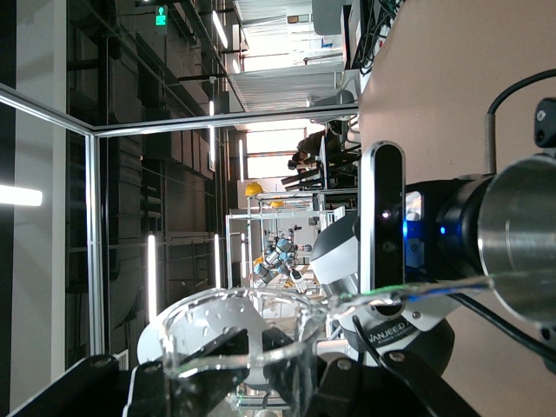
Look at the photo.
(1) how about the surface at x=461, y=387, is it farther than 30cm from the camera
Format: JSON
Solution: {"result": true}
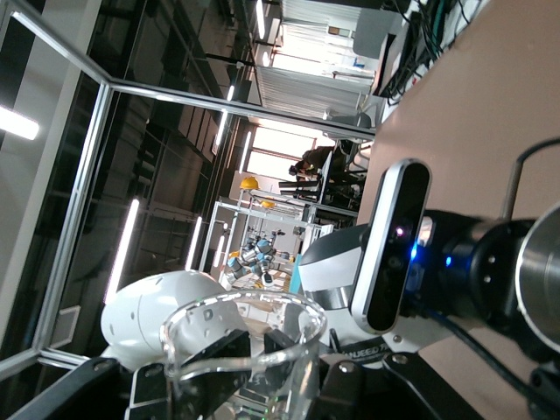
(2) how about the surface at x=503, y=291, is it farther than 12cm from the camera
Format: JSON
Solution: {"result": true}
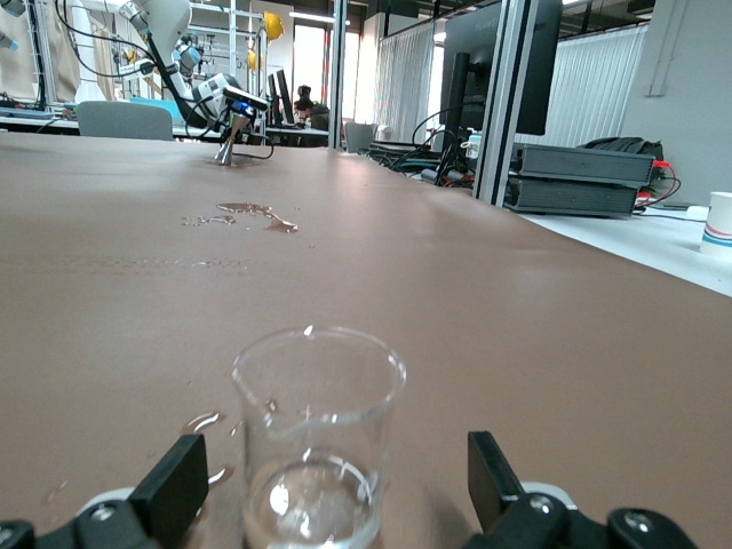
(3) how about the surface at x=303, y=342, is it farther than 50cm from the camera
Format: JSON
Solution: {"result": false}
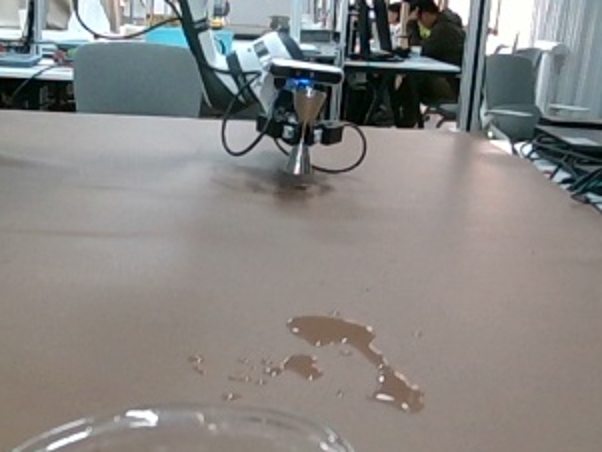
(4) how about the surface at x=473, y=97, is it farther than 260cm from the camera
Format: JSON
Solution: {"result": false}
